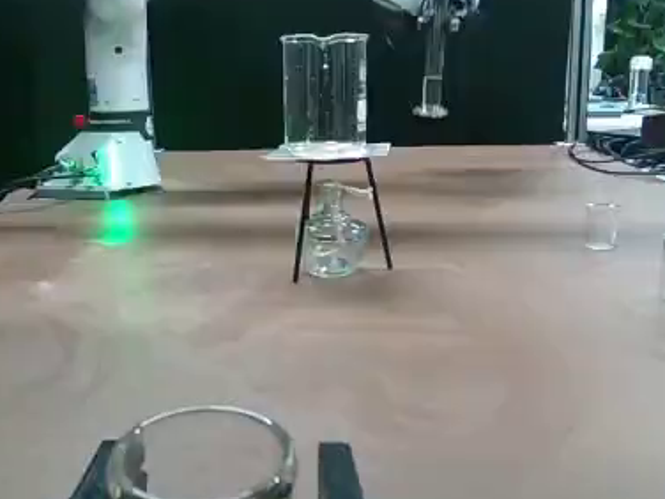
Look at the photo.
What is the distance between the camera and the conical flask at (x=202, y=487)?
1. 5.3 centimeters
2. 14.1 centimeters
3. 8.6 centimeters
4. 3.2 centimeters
2. 14.1 centimeters

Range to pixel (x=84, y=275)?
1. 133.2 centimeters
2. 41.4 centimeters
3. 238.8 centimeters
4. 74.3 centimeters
4. 74.3 centimeters

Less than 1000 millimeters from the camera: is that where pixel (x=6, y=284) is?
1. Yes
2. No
1. Yes

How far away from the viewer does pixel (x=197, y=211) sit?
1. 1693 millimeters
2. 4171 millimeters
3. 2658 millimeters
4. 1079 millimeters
4. 1079 millimeters

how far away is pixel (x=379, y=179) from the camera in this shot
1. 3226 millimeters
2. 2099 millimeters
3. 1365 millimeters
3. 1365 millimeters

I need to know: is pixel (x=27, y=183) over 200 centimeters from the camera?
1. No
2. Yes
1. No

